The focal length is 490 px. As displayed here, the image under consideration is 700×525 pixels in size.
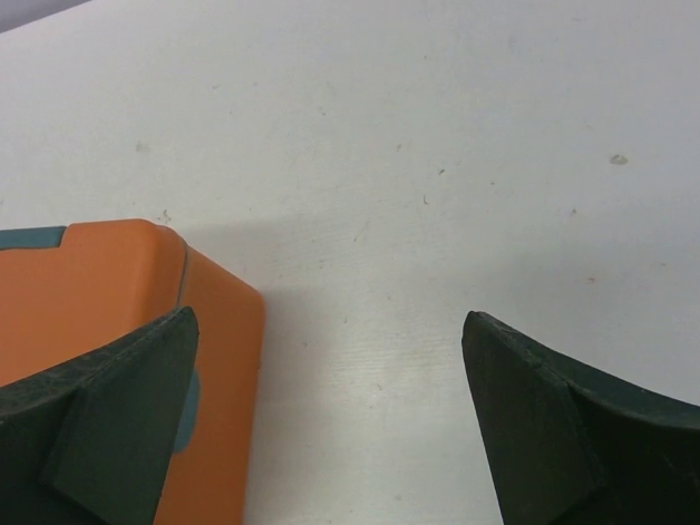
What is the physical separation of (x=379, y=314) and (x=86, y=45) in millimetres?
527

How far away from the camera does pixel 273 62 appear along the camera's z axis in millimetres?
497

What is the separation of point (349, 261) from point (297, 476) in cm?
16.9

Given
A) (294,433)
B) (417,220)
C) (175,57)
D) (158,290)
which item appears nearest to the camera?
(158,290)

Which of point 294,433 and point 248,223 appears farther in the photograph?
point 248,223

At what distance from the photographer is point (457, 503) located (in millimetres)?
321

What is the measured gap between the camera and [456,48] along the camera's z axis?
44.0cm

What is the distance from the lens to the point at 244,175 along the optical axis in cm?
46.0

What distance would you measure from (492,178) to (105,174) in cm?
39.9

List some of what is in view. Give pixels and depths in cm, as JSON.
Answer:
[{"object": "kit", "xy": [90, 293], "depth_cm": 26.6}]

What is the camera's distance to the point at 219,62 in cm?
52.1

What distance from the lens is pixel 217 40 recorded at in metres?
0.533

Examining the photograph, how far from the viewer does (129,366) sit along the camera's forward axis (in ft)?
0.323

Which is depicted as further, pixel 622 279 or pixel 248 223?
pixel 248 223

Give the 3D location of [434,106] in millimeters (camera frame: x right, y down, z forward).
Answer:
(74, -137, 426)

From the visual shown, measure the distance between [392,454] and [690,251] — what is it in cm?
24.7

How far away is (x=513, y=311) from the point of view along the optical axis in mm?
351

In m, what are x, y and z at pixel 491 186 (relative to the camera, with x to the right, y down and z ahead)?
(0.112, -0.060, 0.387)
